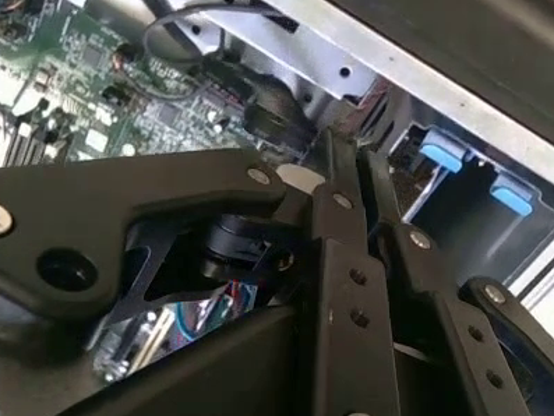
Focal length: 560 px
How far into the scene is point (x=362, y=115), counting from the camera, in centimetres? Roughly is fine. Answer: around 26 centimetres
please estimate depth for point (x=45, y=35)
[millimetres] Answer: around 360 millimetres
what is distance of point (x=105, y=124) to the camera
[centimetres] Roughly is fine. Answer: around 38 centimetres
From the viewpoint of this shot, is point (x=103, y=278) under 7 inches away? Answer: yes
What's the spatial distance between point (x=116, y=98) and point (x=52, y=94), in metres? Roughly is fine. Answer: around 0.05 metres
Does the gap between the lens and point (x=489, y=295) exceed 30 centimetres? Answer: no
